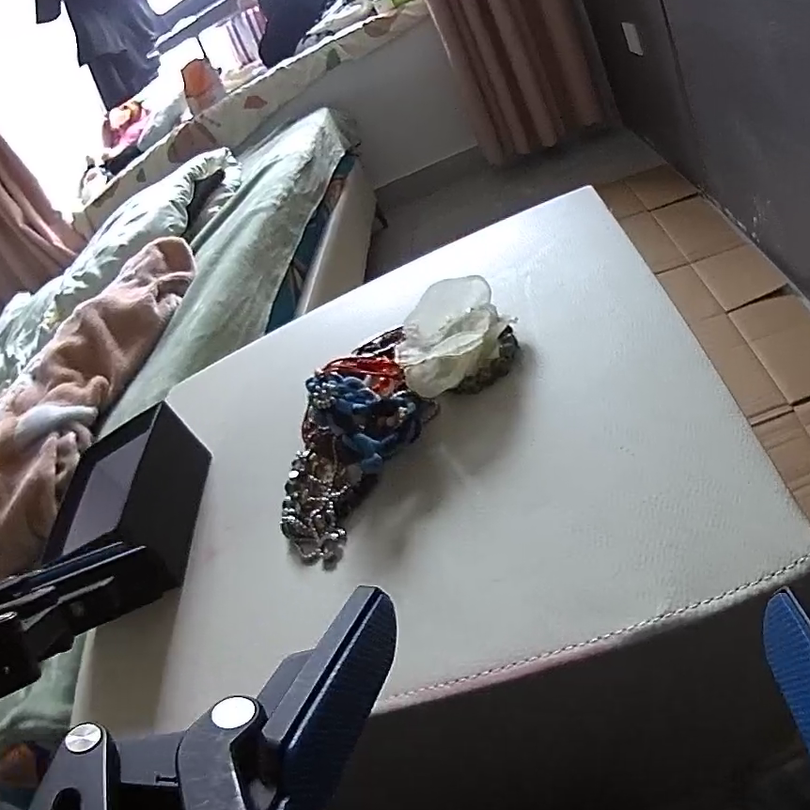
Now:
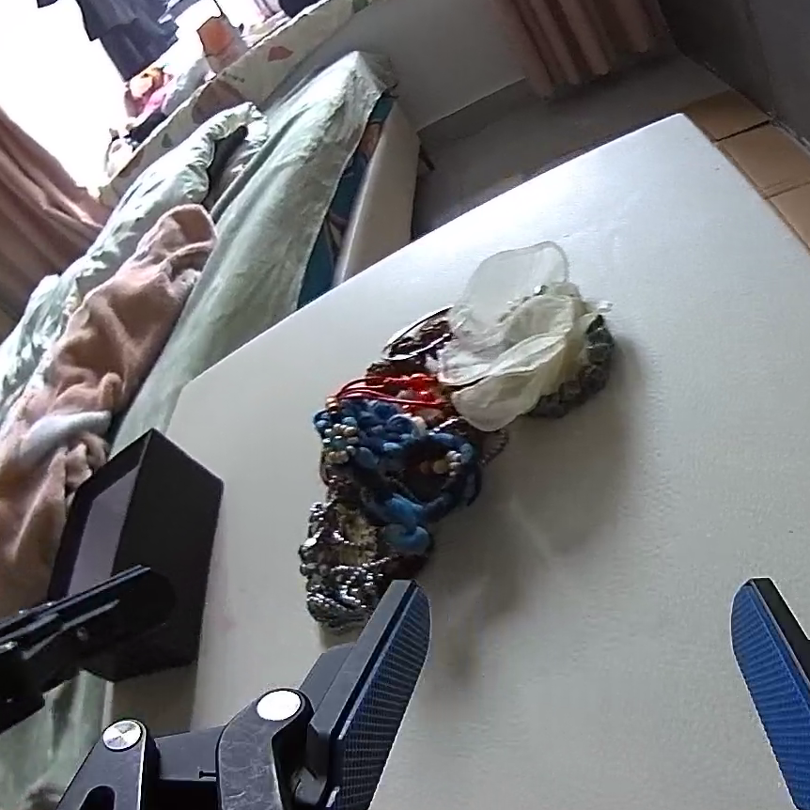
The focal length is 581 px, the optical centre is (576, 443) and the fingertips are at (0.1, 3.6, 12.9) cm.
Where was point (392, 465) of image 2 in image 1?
[359, 415]
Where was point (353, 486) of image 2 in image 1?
[328, 433]
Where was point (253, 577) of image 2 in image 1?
[235, 518]
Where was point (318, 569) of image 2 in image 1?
[294, 499]
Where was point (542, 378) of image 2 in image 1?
[466, 363]
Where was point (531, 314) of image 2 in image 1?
[461, 325]
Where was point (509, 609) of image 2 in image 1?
[435, 510]
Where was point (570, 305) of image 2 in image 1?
[488, 316]
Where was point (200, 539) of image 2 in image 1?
[191, 499]
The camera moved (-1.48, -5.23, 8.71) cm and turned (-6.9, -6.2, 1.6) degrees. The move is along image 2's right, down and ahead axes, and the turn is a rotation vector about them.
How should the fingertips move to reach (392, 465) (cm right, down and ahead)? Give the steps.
Same point in image 1: (359, 415)
Lens distortion: small
Corrected for the turn = (359, 415) rotated by (6.9, 6.2, -1.6) degrees = (424, 351)
Parallax in y = 351 - 465 = -114 px
Pixels from centre = 351 - 443 = -92 px
Depth = (focal length * move down - pixels from centre * move ahead) / parallax = (581 * (-5.23) - (-92) * 8.71) / (-114) = (-3038.63 - (-801.32)) / (-114) = -2237.31 / (-114) = 19.6 cm
Right of the camera ~ -6.4 cm
Down from the camera ~ 0.8 cm
From the fingertips = (right, down, depth) - fingertips = (-6.4, 0.8, 19.6) - (0.1, 3.6, 12.9) = (-6.5, -2.8, 6.7) cm
Would closing now pinch that exact spot? no
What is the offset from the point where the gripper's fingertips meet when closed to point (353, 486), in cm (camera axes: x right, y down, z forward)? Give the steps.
Same point in image 1: (328, 433)
Lens distortion: large, but it has little effect on this depth
Corrected for the turn = (328, 433) rotated by (6.9, 6.2, -1.6) degrees = (396, 370)
Parallax in y = 370 - 486 = -116 px
Pixels from centre = 370 - 443 = -73 px
Depth = (focal length * move down - pixels from centre * move ahead) / parallax = (581 * (-5.23) - (-73) * 8.71) / (-116) = (-3038.63 - (-635.83)) / (-116) = -2402.8 / (-116) = 20.7 cm
Right of the camera ~ -8.4 cm
Down from the camera ~ 1.6 cm
From the fingertips = (right, down, depth) - fingertips = (-8.4, 1.6, 20.7) - (0.1, 3.6, 12.9) = (-8.5, -2.0, 7.8) cm
Would closing now pinch that exact spot? no
